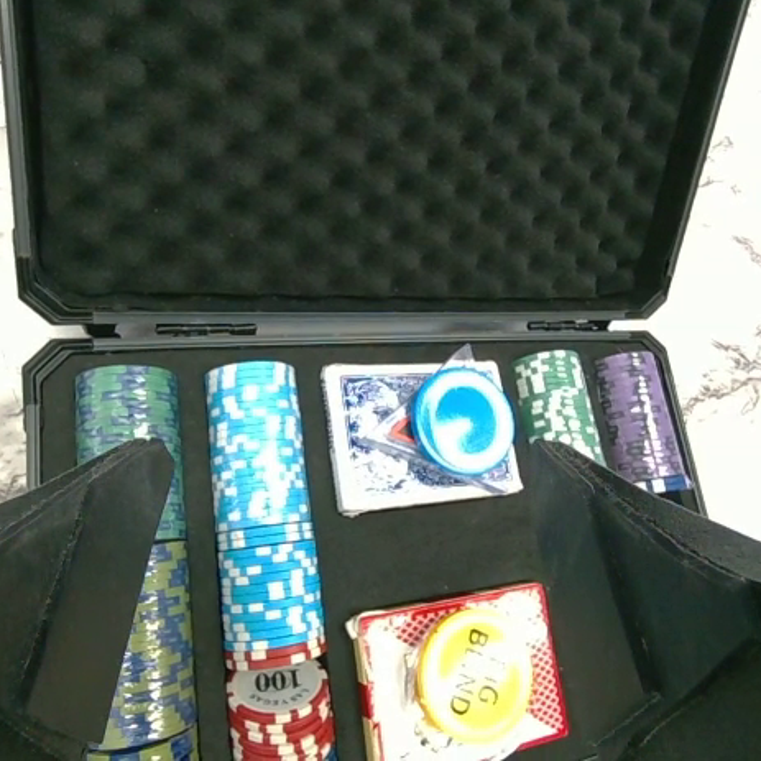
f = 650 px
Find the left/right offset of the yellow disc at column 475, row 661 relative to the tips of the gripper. Seen from the wrist camera, the yellow disc at column 475, row 661 is offset from the fingertips by 4.8cm to the right.
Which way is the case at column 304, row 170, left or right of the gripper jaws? The side of the gripper that the case is on is the left.
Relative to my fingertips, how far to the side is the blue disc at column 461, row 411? The side-to-side move that centers the gripper on the blue disc at column 461, row 411 is 4.6cm to the right.
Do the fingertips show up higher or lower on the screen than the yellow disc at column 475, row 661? The fingertips are higher in the shot.
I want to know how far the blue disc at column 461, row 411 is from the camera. The camera is separated from the blue disc at column 461, row 411 by 29.0cm.
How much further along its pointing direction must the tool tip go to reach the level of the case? The remaining forward travel before the fingers are even with the case is 17.9cm.
